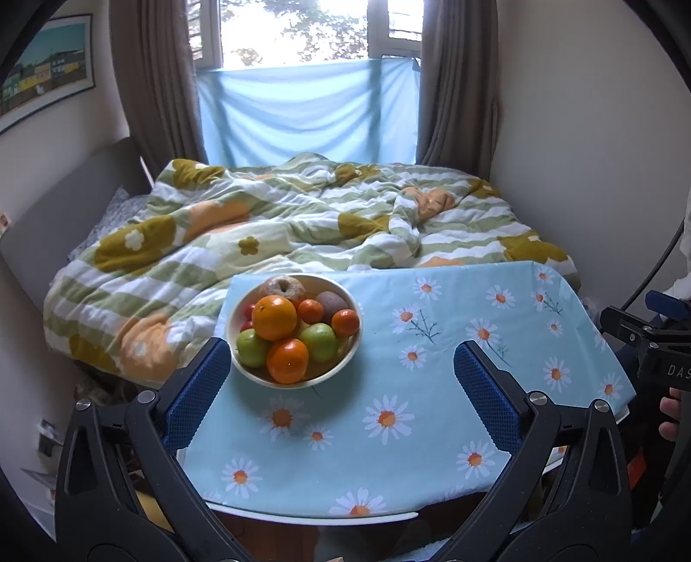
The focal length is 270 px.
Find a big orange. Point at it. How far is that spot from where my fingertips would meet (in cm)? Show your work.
Where the fingertips would meet: pixel (343, 334), depth ≈ 13.1 cm
Big orange: pixel (274, 318), depth ≈ 30.6 cm
Forward = object depth - fingertip depth = 30.6 - 13.1 = 17.5 cm
Right of the fingertips ≈ -8.2 cm
Down from the fingertips ≈ 2.9 cm
Distance = sqrt(forward^2 + right^2 + down^2) = sqrt(17.5^2 + (-8.2)^2 + 2.9^2) = 19.5 cm
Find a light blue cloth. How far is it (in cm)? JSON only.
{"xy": [453, 311], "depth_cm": 41.7}
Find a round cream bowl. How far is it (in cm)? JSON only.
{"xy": [331, 371], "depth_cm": 31.0}
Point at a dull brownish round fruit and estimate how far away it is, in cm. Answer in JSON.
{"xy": [332, 302], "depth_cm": 38.4}
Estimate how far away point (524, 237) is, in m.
0.742
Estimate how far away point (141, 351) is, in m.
0.546
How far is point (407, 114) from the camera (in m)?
1.402
